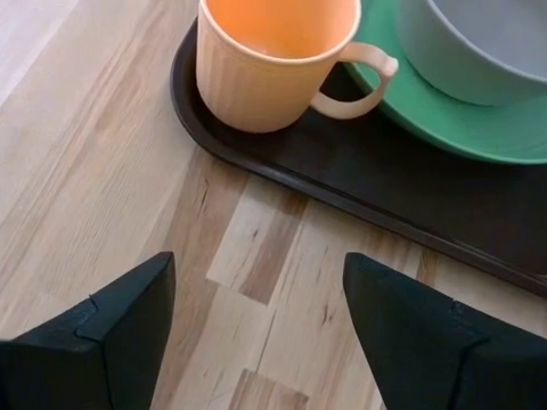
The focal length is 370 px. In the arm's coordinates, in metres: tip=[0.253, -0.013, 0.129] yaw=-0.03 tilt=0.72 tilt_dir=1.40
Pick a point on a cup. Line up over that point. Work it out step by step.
Cup: at (272, 44)
Spot straight below the gripper: (221, 313)
Gap right in the image ~ 0.031 m
Gap up in the image ~ 0.185 m
Image right, in the arm's axes = (cos(yaw), sin(yaw)) = (cos(-0.03), sin(-0.03)) = (1.000, -0.030)
Image up, in the arm's axes = (-sin(yaw), cos(yaw)) = (0.030, 1.000)
Move = gap right * image right + gap up * image up = 0.031 * (1.000, -0.030) + 0.185 * (0.030, 1.000) = (0.037, 0.184) m
Goal = tip + move = (0.253, -0.013) + (0.037, 0.184) = (0.290, 0.171) m
Distance to move = sqrt(0.037**2 + 0.184**2) = 0.188 m
Lined up before the move (within 0.02 m)? 0.188 >= 0.02, so no
